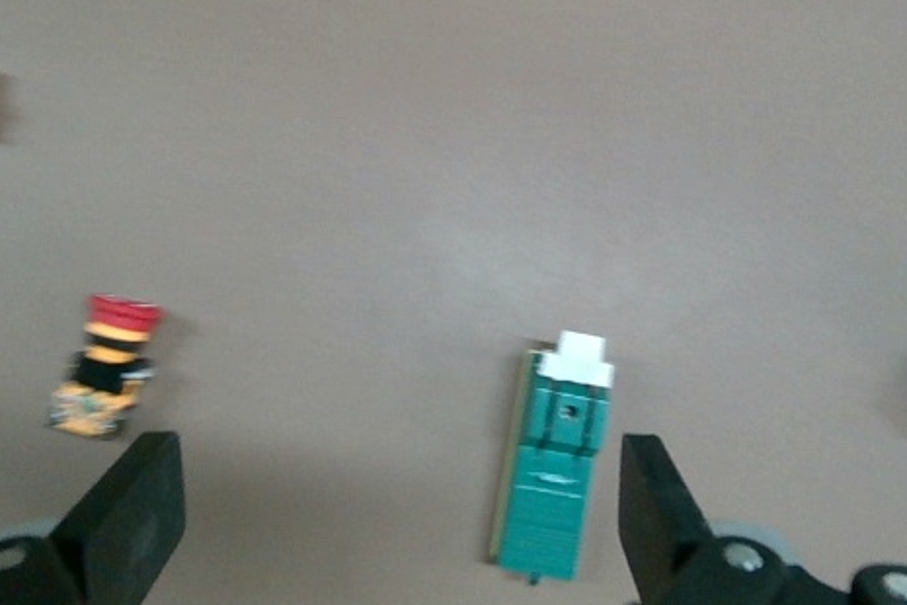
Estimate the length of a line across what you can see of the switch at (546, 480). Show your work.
Actual size ≈ 13.6 cm
Endpoints: (528, 577), (576, 332)
Size in the image = sqrt((576 - 528)^2 + (577 - 332)^2) = 250 px
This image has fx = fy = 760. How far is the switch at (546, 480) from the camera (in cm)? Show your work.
Depth = focal length * actual size / size in the image = 760 * 13.6 / 250 = 41.3 cm
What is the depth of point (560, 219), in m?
0.47
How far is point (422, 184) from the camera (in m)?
0.47
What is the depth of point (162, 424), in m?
0.43
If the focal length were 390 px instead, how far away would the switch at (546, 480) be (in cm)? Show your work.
Depth = focal length * actual size / size in the image = 390 * 13.6 / 250 = 21.2 cm
